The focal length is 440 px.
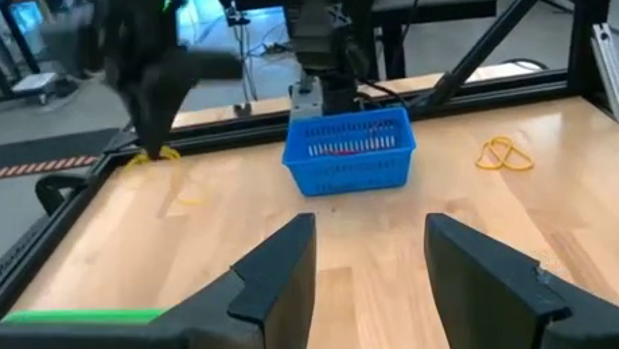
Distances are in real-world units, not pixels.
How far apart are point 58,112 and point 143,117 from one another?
4.002 meters

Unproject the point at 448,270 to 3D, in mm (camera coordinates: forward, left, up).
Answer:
(91, -30, -20)

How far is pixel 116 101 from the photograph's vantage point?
12.560 ft

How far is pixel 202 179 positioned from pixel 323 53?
0.241m

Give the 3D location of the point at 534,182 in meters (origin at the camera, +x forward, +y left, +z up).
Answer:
(0.475, -0.254, -0.009)

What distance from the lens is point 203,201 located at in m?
0.567

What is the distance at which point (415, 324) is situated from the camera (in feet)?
1.159

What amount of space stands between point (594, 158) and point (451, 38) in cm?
280.0

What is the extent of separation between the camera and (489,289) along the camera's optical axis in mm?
73

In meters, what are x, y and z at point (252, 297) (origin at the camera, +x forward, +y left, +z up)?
(0.066, 0.008, -0.018)

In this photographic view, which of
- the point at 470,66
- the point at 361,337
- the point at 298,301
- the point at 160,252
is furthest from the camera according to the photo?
the point at 470,66

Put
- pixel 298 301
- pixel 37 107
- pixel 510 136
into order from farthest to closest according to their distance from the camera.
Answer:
1. pixel 37 107
2. pixel 510 136
3. pixel 298 301

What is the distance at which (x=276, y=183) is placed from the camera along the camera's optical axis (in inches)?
22.61

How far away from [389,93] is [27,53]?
16.178 ft

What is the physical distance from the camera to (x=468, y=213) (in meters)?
0.455

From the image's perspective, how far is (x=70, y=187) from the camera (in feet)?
2.037

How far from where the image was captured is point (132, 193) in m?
0.616

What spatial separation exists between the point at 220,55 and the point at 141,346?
13.78 inches

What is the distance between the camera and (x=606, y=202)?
0.426 m

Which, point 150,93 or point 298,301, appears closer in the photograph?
point 298,301

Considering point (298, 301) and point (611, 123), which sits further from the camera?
point (611, 123)

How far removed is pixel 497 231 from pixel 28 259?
0.504 metres

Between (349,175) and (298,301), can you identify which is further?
(349,175)
